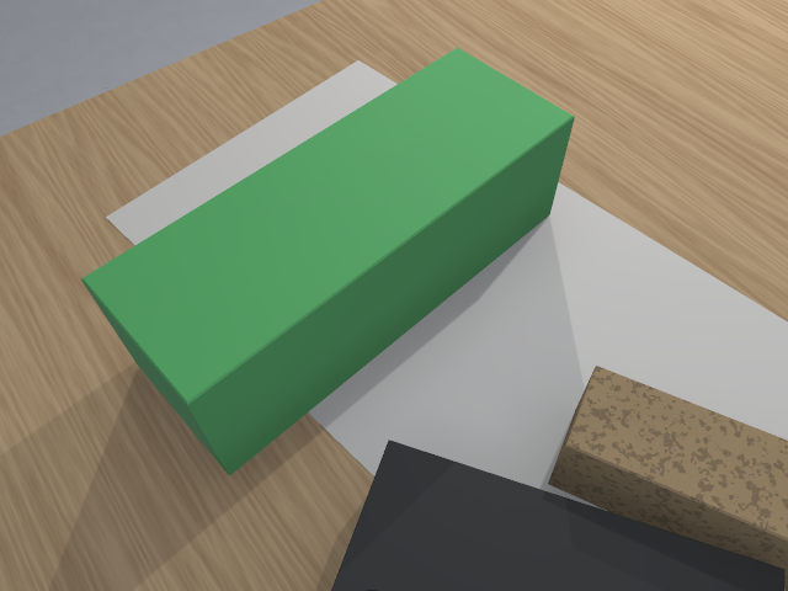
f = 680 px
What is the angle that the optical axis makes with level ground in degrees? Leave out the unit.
55
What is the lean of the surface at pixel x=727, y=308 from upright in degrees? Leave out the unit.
90
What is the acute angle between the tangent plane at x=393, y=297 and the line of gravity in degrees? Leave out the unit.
0
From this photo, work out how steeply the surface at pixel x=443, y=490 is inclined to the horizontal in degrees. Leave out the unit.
0
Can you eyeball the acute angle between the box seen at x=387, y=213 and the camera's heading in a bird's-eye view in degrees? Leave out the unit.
48
